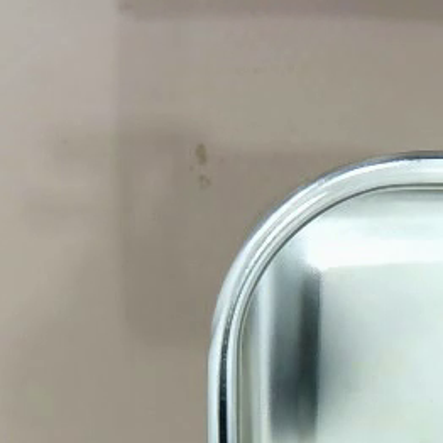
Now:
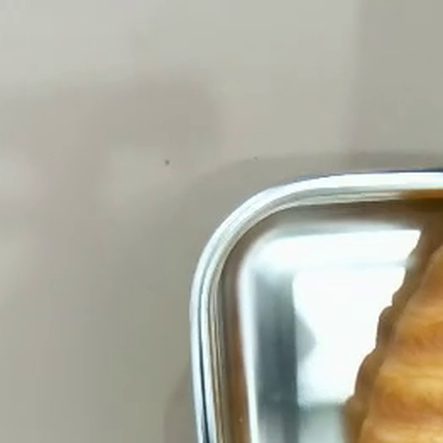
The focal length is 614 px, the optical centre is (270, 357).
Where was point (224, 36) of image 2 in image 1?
[95, 67]
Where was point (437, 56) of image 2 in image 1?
[221, 62]
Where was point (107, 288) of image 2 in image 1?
[34, 217]
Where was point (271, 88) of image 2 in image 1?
[122, 94]
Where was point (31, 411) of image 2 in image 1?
out of view
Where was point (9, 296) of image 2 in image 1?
out of view
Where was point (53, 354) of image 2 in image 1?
[5, 258]
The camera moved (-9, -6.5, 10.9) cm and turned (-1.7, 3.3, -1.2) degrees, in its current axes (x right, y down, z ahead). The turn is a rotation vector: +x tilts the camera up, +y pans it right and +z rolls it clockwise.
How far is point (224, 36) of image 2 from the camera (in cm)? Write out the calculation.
In image 1: (95, 67)
Lens distortion: too large to triangulate
Depth by eye ≈ 16.7 cm
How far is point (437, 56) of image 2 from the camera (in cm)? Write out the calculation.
In image 1: (221, 62)
Lens distortion: too large to triangulate
Depth by eye ≈ 17.2 cm
